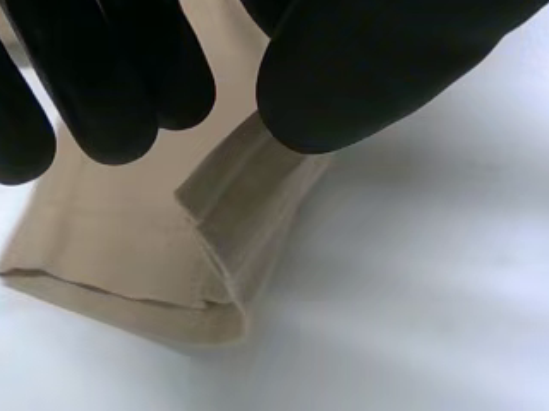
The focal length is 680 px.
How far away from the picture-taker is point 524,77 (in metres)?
0.29

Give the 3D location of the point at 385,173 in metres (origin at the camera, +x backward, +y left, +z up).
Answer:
(-0.283, -0.044, 0.013)

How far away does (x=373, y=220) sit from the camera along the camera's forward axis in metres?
0.28

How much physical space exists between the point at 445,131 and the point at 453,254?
0.180ft

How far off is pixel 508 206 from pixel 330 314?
7.8 centimetres

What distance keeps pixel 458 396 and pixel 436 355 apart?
0.050 ft

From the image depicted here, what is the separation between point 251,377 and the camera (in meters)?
0.26

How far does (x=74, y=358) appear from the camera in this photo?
0.28 metres

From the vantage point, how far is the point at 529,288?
9.78 inches

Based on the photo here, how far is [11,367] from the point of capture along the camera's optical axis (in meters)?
0.29

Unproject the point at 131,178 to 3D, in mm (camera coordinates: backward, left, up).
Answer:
(-326, 71, 13)

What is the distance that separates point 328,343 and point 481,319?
54mm

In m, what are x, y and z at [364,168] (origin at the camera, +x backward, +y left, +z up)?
(-0.287, -0.037, 0.016)

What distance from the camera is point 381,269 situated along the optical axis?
26.5 cm

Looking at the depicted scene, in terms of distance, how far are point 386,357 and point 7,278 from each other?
0.605 ft

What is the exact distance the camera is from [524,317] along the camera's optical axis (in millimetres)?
244

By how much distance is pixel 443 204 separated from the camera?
27.0cm
